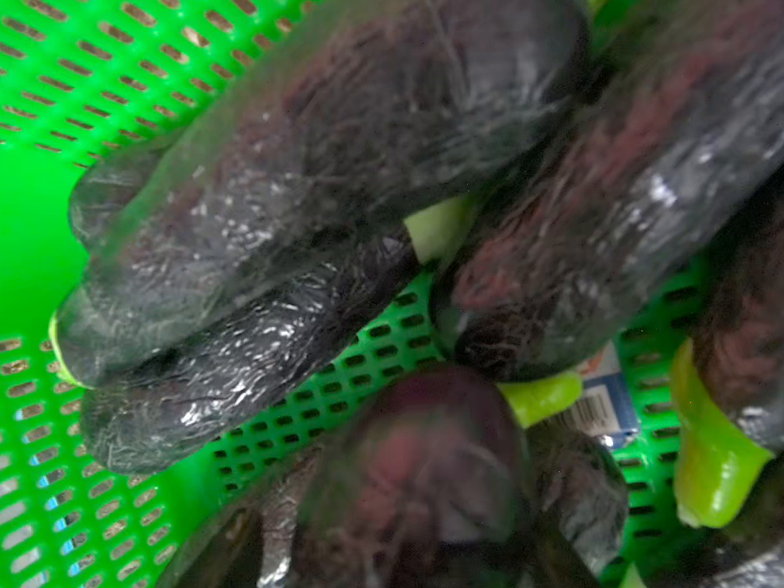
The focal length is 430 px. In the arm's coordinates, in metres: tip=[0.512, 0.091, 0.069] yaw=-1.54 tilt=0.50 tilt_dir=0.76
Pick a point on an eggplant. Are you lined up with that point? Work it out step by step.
Eggplant: at (763, 34)
Where the gripper would land: (384, 526)
Offset right in the picture ≈ 0.062 m
Offset up in the picture ≈ 0.089 m
Picture right, in the arm's axes = (cos(yaw), sin(yaw)) = (cos(-1.54), sin(-1.54)) = (0.031, -1.000)
Picture up, in the arm's axes = (-sin(yaw), cos(yaw)) = (1.000, 0.031)
Move = offset right · picture right + offset up · picture up = 0.062 · (0.031, -1.000) + 0.089 · (1.000, 0.031) = (0.091, -0.059) m
New position = tip + move = (0.512, 0.091) + (0.091, -0.059) = (0.603, 0.032) m
Length of the move = √(0.091² + (-0.059)²) = 0.108 m
Lined up (within 0.02 m)? 0.108 ≥ 0.02, so no
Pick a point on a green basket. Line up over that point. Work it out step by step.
Green basket: at (3, 30)
Where the gripper would land: (384, 526)
Offset right in the picture ≈ -0.075 m
Offset up in the picture ≈ 0.099 m
Picture right, in the arm's axes = (cos(yaw), sin(yaw)) = (cos(-1.54), sin(-1.54)) = (0.031, -1.000)
Picture up, in the arm's axes = (-sin(yaw), cos(yaw)) = (1.000, 0.031)
Move = offset right · picture right + offset up · picture up = -0.075 · (0.031, -1.000) + 0.099 · (1.000, 0.031) = (0.097, 0.078) m
New position = tip + move = (0.512, 0.091) + (0.097, 0.078) = (0.609, 0.169) m
Length of the move = √(0.097² + 0.078²) = 0.124 m
Lined up before moving (within 0.02 m)? 0.124 ≥ 0.02, so no
